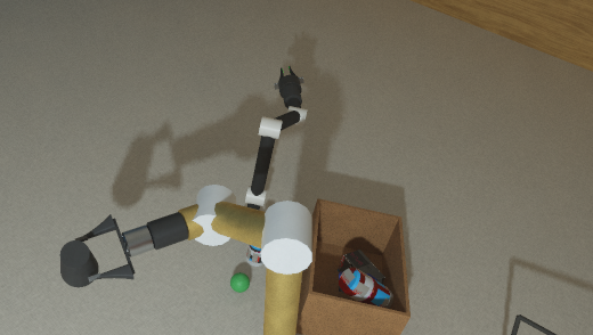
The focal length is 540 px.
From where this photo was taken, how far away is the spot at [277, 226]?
95 centimeters
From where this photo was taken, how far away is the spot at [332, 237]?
175 centimeters
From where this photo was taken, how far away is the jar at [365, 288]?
141 centimeters
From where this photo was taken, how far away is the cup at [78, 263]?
98 centimeters
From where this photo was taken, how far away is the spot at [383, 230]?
171 centimeters
